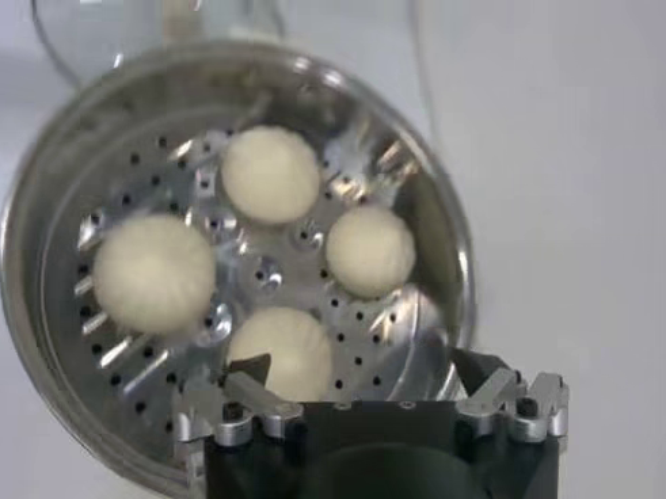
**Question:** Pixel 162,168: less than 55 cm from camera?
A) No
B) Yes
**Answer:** B) Yes

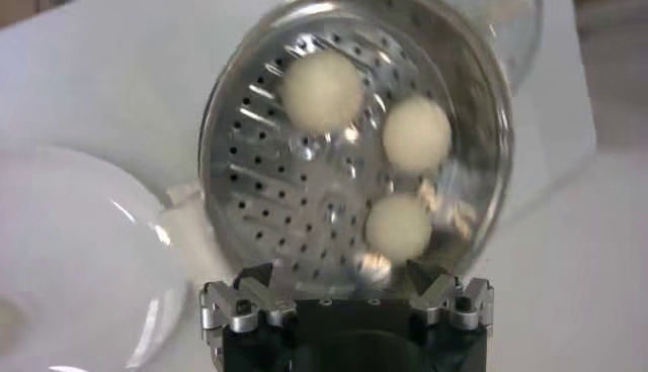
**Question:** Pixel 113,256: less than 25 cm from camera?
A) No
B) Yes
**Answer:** A) No

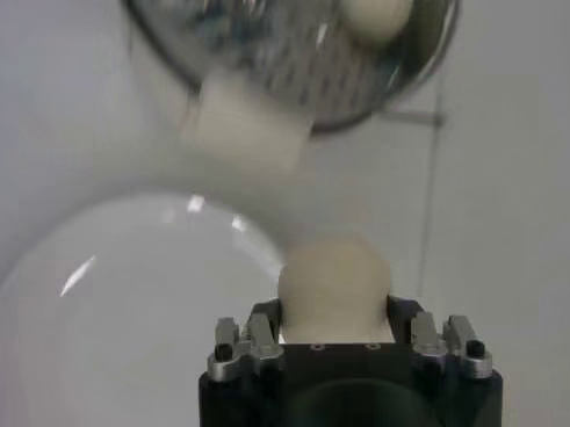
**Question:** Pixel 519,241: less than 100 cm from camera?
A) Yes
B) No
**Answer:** A) Yes

